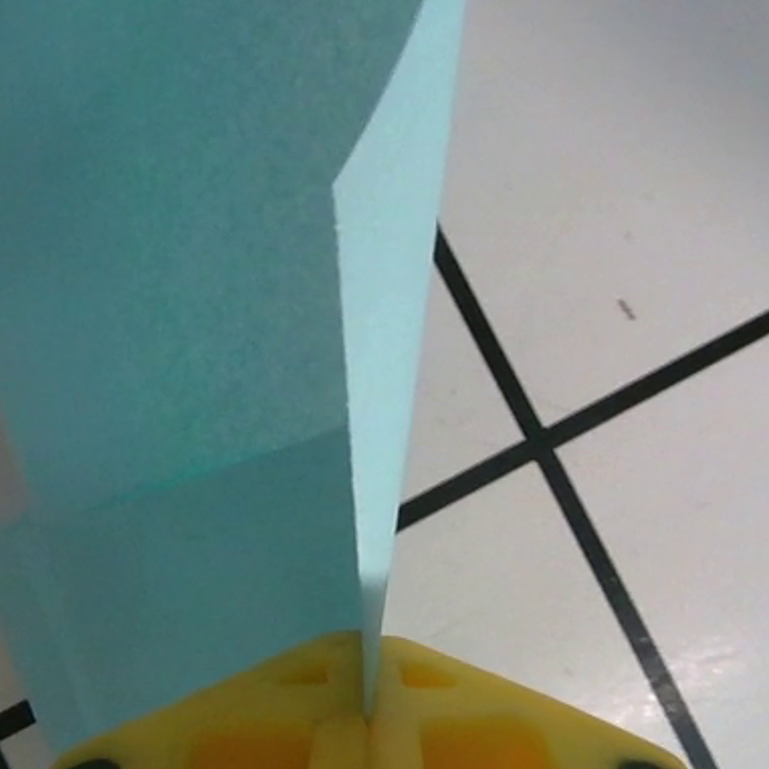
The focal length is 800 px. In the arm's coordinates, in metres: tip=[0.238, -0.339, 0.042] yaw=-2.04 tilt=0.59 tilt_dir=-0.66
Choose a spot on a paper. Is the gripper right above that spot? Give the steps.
Paper: pixel (176, 134)
Spot straight below the gripper: (332, 630)
Gap right in the picture ≈ -0.025 m
Gap up in the picture ≈ 0.079 m
Picture right, in the arm's axes = (cos(yaw), sin(yaw)) = (cos(-2.04), sin(-2.04)) = (-0.452, -0.892)
Picture up, in the arm's axes = (-sin(yaw), cos(yaw)) = (0.892, -0.452)
Move = gap right × picture right + gap up × picture up = -0.025 × (-0.452, -0.892) + 0.079 × (0.892, -0.452) = (0.082, -0.013) m
New position = tip + move = (0.238, -0.339) + (0.082, -0.013) = (0.320, -0.352) m
Distance to move = √(0.082² + (-0.013)²) = 0.083 m
Lined up (within 0.02 m)? 0.083 ≥ 0.02, so no
